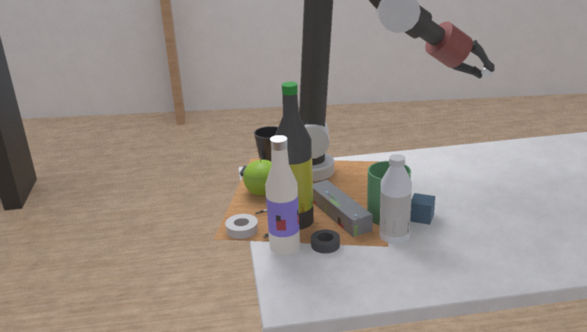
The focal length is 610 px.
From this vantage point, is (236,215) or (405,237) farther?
(236,215)

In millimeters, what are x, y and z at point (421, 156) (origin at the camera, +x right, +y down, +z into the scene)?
(322, -24, 1537)

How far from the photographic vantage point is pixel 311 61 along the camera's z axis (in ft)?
4.364

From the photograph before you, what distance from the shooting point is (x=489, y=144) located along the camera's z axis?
5.195 feet

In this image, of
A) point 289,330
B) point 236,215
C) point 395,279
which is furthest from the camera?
point 236,215

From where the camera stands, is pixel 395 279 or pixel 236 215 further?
pixel 236 215

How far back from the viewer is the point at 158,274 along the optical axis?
8.615 ft

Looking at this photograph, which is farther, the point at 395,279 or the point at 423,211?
the point at 423,211

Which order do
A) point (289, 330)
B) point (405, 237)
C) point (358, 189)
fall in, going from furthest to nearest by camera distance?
point (358, 189) > point (405, 237) > point (289, 330)

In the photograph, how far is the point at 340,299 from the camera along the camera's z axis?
1.047 metres

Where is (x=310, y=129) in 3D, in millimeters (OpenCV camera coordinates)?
(38, -82, 1385)

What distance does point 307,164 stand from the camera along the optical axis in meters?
1.201

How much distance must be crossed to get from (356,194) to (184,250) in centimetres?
157.9

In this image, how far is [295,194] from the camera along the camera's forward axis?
1.135 metres

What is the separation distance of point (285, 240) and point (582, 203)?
64.9cm

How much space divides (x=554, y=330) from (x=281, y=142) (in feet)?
5.312

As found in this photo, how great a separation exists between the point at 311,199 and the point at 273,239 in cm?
12.8

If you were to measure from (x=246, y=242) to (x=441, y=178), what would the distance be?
153.8 centimetres

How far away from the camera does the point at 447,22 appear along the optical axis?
1.298m

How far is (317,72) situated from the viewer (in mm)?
1339

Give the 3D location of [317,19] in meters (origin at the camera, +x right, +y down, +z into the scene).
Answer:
(0.050, -0.309, 1.288)

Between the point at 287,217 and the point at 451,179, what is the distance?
1.567 ft

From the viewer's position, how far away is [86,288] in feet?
8.382
